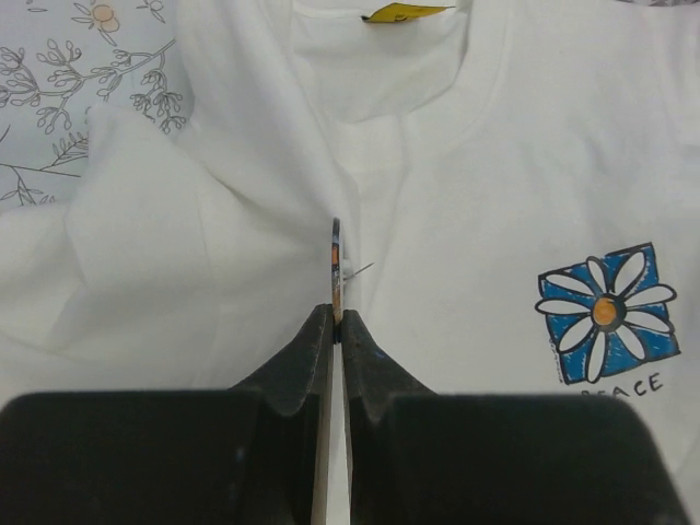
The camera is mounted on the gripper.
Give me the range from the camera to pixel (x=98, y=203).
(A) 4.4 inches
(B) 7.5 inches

(B)

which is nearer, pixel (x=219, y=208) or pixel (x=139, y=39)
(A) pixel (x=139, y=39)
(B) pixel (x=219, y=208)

(B)

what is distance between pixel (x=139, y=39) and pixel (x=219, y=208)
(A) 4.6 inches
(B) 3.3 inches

(A)

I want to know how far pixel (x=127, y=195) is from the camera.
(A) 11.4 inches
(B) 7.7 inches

(B)

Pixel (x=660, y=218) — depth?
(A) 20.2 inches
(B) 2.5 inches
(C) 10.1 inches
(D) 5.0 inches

(C)

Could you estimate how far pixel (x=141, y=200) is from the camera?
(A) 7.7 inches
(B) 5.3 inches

(A)

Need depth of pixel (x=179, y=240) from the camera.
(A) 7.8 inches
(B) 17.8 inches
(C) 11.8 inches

(A)

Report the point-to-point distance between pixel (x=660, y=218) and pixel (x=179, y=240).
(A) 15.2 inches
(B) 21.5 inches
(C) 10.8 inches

(C)

